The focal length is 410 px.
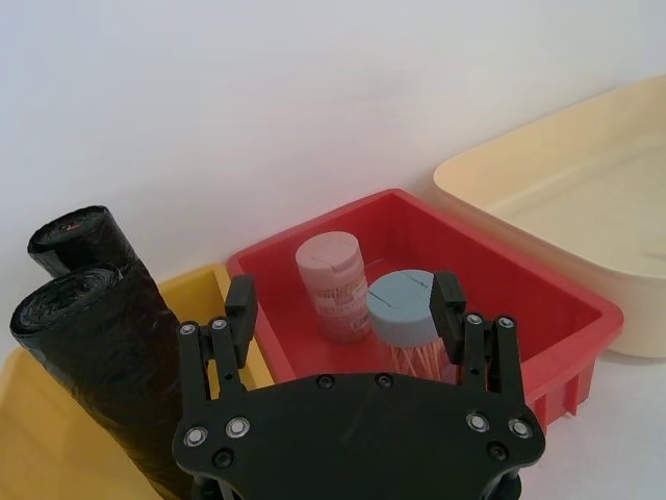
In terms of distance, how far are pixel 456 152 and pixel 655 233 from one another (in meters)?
0.204

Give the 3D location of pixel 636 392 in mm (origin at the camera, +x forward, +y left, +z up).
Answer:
(263, -197, -91)

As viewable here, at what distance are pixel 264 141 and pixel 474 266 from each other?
19.8cm

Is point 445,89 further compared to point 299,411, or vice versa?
point 445,89

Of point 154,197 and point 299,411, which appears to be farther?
point 154,197

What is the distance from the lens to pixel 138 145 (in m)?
0.300

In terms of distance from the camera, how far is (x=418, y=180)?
436mm

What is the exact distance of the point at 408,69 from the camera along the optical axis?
0.383m

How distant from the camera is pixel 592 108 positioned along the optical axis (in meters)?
0.482

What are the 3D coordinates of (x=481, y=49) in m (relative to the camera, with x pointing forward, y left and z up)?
(0.412, -0.151, 0.204)

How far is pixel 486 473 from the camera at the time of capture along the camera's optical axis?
0.091 meters

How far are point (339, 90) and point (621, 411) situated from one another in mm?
317

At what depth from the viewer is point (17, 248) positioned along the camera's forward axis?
0.982ft

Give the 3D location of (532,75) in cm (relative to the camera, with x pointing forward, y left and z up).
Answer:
(44.9, -22.1, 19.4)

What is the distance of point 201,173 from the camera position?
32.9 centimetres

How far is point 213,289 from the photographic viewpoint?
0.360 meters

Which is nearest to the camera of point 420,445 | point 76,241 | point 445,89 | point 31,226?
point 420,445

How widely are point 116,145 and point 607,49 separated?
54.2 cm

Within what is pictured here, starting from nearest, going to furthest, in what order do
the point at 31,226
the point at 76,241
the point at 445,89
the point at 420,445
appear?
the point at 420,445, the point at 76,241, the point at 31,226, the point at 445,89

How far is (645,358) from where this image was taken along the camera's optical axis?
11.04 inches

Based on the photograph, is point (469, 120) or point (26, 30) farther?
point (469, 120)

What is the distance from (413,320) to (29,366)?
12.15 inches

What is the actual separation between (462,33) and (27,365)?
0.486 m
